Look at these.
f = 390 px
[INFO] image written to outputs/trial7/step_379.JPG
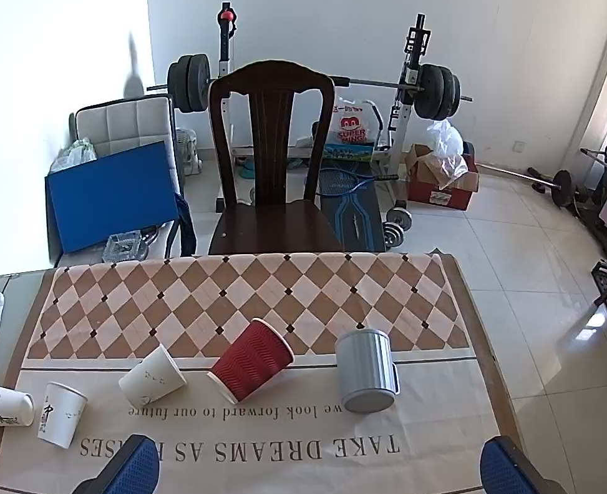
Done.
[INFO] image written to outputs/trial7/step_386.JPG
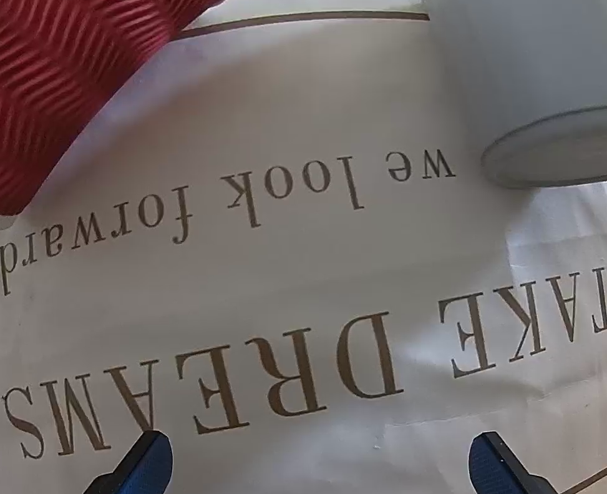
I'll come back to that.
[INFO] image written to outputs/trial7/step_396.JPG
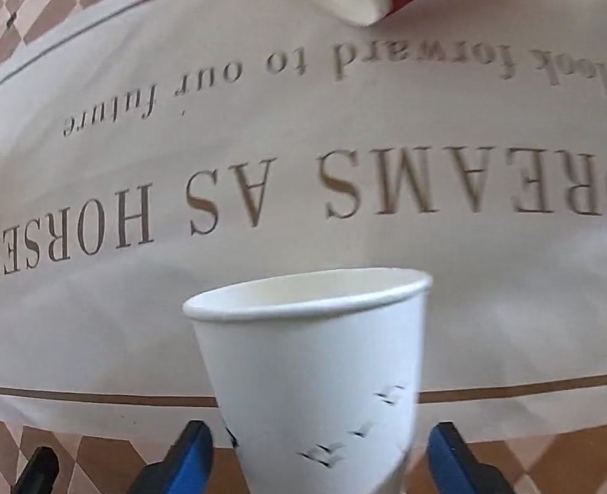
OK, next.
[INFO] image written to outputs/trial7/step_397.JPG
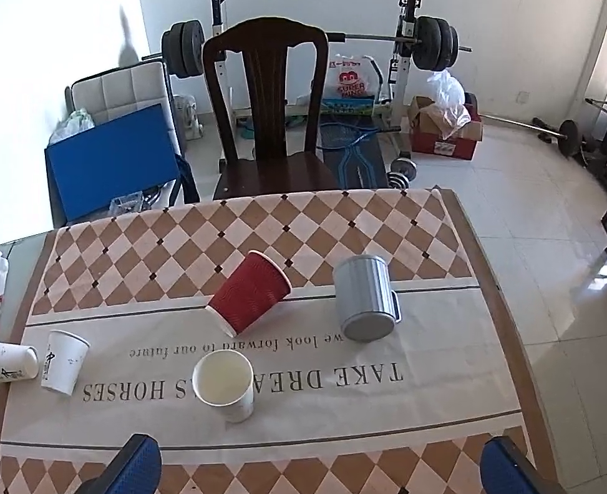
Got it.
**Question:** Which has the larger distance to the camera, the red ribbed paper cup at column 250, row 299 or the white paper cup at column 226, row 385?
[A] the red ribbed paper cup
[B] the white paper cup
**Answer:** A

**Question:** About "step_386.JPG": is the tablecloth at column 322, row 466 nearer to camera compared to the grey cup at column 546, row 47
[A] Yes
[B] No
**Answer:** B

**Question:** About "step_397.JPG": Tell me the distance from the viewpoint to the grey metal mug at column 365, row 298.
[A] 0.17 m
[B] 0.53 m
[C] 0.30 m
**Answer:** B

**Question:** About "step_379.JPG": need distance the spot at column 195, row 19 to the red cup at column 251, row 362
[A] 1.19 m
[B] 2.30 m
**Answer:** B

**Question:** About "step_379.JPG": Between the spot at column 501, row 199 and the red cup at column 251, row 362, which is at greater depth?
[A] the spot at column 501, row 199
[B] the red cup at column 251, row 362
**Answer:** A

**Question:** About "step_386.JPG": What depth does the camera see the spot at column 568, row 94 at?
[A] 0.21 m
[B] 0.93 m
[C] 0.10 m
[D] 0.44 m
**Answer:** C

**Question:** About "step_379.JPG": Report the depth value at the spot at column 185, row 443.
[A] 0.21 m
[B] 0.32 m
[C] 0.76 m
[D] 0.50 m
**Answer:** D

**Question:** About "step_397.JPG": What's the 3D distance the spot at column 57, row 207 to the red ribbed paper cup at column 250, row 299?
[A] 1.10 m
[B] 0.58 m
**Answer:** A

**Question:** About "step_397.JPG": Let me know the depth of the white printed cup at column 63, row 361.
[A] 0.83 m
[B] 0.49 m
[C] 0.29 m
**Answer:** B

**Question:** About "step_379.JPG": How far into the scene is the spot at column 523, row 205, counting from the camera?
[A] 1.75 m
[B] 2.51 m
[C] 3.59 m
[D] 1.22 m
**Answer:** B

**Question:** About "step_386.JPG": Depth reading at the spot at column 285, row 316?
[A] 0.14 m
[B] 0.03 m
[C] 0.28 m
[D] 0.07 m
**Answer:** A

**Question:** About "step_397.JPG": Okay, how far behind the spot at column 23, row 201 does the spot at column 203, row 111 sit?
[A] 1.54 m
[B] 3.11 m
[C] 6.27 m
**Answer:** A

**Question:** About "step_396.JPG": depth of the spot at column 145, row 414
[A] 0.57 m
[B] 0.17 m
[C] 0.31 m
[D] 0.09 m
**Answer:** B

